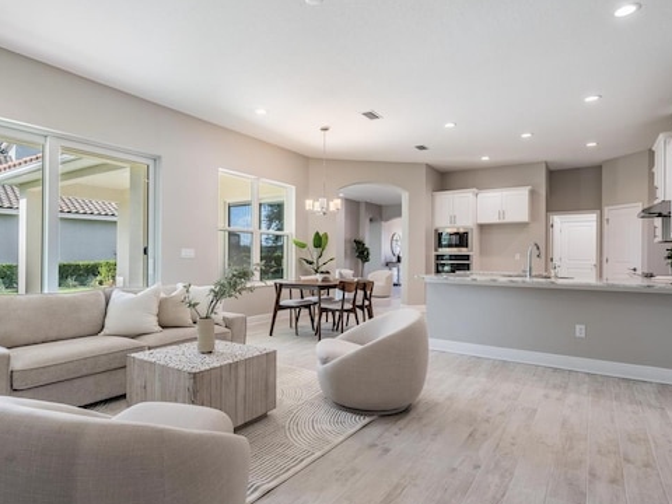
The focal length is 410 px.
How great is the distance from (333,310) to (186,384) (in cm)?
329

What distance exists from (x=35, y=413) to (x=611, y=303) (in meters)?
4.66

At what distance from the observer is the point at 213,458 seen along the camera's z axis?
1210 mm

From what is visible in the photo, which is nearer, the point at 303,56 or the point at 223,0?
the point at 223,0

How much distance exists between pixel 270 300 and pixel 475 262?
14.7 ft

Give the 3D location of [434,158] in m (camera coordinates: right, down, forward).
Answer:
(1.86, -1.77, 8.04)

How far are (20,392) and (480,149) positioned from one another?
23.4 feet

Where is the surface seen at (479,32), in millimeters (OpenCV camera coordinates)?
(1163, -1790, 3496)

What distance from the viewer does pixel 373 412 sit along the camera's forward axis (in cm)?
289

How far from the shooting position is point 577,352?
4292mm

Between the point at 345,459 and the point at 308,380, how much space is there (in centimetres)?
144

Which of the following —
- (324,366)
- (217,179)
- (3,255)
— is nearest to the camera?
(324,366)

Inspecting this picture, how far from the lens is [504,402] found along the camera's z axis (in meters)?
3.27

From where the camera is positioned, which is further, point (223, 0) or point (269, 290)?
point (269, 290)

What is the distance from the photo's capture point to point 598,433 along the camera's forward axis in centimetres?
274

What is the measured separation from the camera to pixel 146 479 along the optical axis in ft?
3.41

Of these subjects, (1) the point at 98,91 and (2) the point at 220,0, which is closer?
(2) the point at 220,0

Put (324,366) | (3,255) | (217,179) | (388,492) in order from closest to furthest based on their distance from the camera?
1. (388,492)
2. (324,366)
3. (3,255)
4. (217,179)

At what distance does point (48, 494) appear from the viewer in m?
0.98

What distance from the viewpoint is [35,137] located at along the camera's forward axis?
4019 mm

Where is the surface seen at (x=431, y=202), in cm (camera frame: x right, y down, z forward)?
(197, -103, 874)

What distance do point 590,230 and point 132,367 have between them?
9078mm

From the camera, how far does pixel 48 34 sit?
339cm
